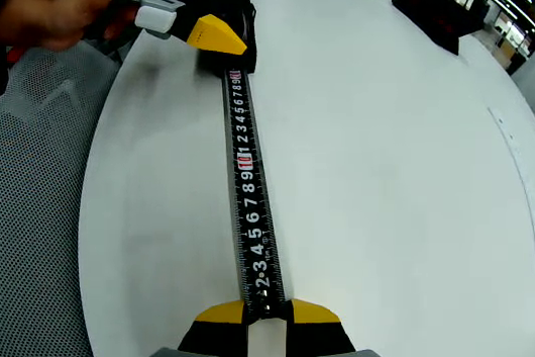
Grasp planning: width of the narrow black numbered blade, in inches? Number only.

0.9

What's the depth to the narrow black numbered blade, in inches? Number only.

4.4

